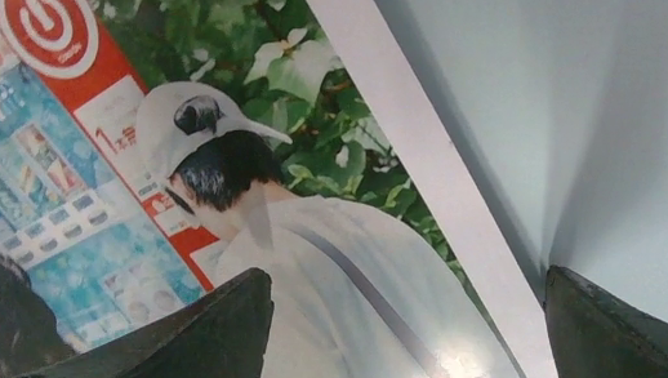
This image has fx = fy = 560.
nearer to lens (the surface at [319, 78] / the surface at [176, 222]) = The surface at [319, 78].
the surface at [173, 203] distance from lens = 167 mm.
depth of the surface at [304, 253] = 162 mm.
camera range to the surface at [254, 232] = 163 mm.
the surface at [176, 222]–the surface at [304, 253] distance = 39 mm.
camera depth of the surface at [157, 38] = 146 mm.
